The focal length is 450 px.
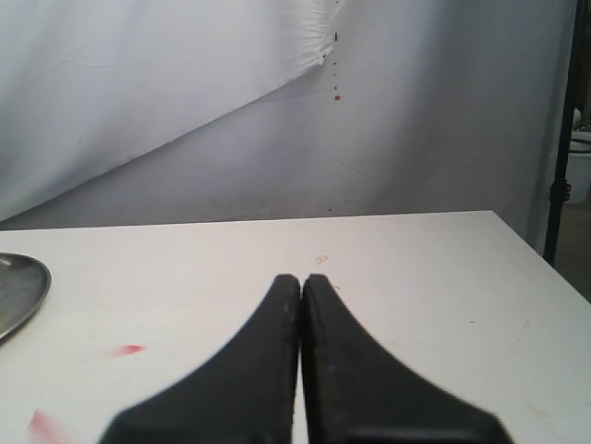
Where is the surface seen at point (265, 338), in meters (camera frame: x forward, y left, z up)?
(0.083, 0.005, -0.024)

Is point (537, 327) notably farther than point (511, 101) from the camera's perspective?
No

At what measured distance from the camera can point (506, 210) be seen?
0.90 metres

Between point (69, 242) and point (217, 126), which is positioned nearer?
point (69, 242)

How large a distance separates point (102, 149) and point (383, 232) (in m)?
0.51

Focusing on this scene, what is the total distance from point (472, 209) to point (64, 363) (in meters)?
0.75

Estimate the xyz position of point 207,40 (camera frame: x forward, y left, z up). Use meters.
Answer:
(0.738, 0.140, 0.263)

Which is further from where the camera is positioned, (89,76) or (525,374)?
(89,76)

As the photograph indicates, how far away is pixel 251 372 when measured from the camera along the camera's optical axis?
70mm

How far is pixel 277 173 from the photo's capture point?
0.85 metres

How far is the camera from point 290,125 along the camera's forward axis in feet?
2.66

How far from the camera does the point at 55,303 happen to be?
50.2cm

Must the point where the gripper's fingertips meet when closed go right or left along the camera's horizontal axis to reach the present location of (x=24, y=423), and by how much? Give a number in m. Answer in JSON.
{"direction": "left", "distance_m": 0.212}

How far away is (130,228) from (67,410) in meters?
0.32

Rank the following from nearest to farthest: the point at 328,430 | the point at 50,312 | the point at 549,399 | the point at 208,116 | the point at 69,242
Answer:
1. the point at 328,430
2. the point at 549,399
3. the point at 50,312
4. the point at 69,242
5. the point at 208,116

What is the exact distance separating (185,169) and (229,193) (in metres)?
0.09

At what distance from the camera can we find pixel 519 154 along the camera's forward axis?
85.7cm

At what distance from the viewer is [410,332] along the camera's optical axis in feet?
1.45

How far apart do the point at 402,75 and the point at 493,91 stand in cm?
16.7

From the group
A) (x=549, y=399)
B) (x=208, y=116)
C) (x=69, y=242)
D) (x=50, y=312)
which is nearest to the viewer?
(x=549, y=399)

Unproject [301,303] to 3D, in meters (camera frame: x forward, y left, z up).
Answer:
(0.100, -0.002, -0.022)

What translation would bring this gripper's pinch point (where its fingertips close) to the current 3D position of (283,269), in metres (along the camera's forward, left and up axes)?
(0.430, 0.015, -0.046)

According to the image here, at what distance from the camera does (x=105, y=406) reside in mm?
371

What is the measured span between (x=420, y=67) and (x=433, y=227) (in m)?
0.30

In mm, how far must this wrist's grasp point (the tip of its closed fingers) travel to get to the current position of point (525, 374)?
351

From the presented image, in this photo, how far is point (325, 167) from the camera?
33.50 inches

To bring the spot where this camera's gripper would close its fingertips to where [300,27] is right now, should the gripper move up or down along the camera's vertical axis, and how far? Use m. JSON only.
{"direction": "up", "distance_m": 0.318}
